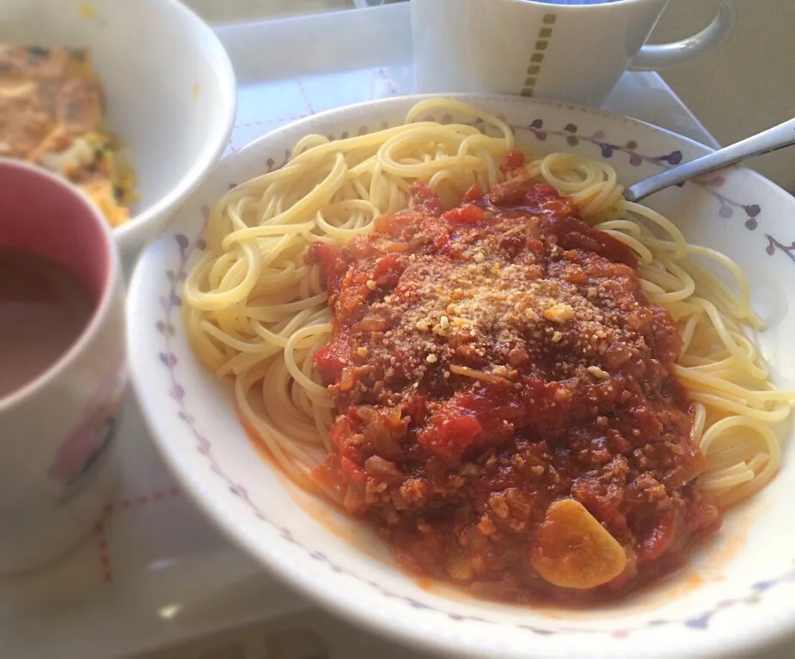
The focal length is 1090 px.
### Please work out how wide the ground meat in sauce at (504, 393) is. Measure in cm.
About 11.4 cm

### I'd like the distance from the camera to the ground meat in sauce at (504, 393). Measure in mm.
About 334 mm

